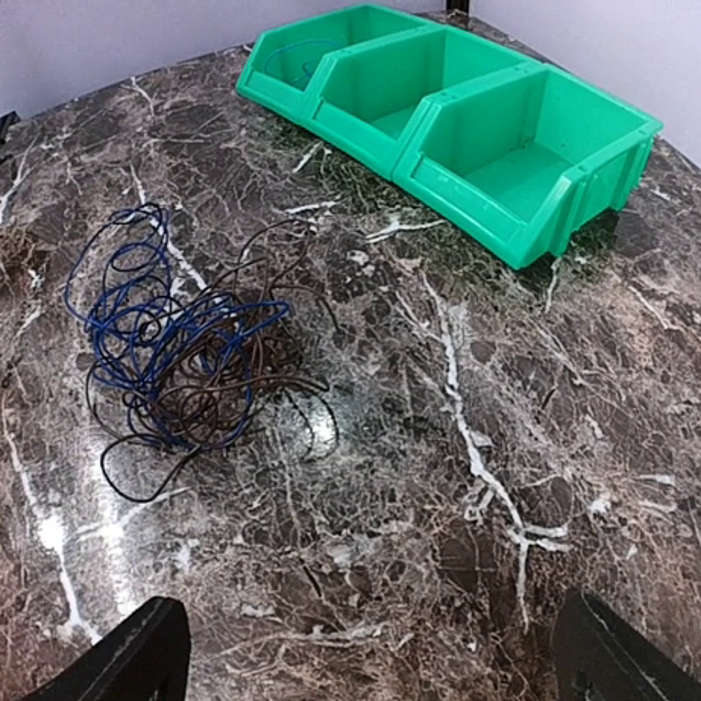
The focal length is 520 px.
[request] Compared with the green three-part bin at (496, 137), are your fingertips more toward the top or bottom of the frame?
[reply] Bottom
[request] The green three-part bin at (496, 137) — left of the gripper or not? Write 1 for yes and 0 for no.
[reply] 0
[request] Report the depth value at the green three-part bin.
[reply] Approx. 15.5 in
